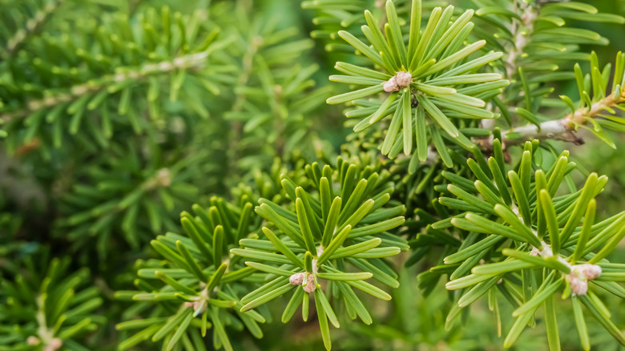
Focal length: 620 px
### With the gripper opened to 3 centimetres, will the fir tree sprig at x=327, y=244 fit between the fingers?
No

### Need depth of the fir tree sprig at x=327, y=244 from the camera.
The camera is separated from the fir tree sprig at x=327, y=244 by 15.9 centimetres.

